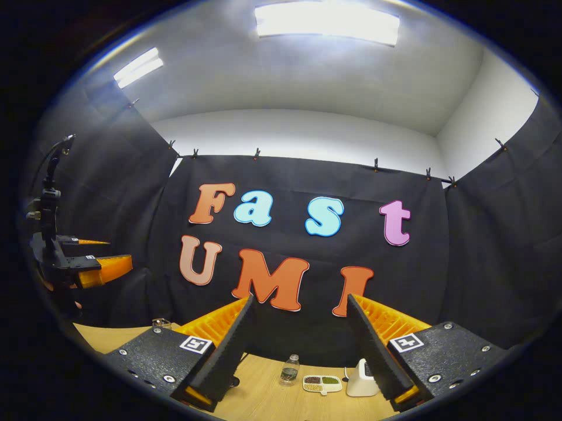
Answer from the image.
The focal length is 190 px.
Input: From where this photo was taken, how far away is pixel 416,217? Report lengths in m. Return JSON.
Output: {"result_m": 0.787}
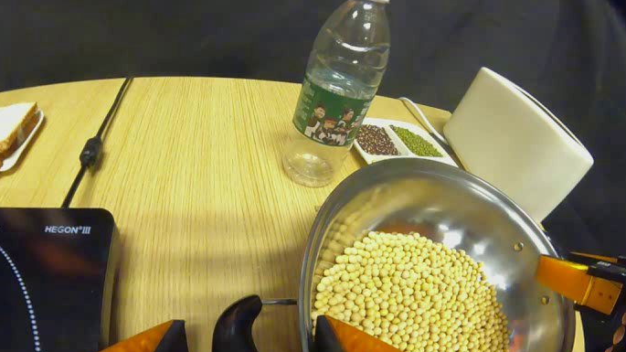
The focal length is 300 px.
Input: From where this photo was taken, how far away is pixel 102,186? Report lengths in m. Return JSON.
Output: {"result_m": 0.225}
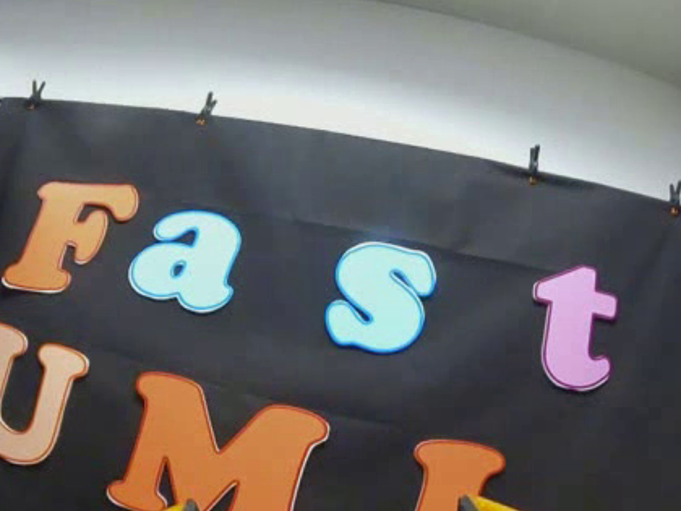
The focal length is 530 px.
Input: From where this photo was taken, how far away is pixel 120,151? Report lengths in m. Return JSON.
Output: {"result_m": 1.074}
